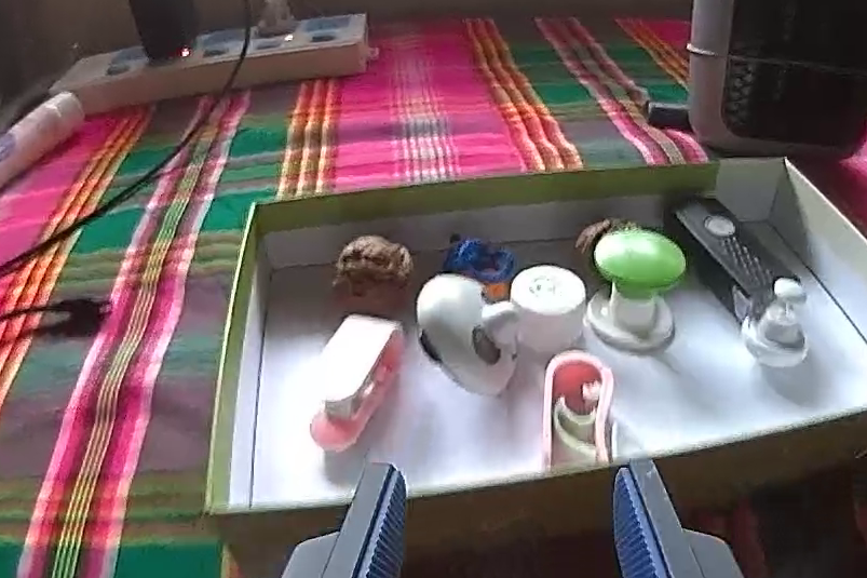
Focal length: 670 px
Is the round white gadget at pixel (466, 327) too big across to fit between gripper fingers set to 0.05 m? No.
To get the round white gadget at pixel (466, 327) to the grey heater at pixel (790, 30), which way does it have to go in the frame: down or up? Up.
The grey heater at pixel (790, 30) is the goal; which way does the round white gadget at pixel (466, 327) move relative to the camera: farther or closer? Farther.
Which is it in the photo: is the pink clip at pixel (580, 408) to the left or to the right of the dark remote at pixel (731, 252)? Left.
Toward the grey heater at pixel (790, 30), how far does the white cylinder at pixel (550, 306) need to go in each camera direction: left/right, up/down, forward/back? 0.134 m to the right, 0.146 m up and 0.077 m forward.
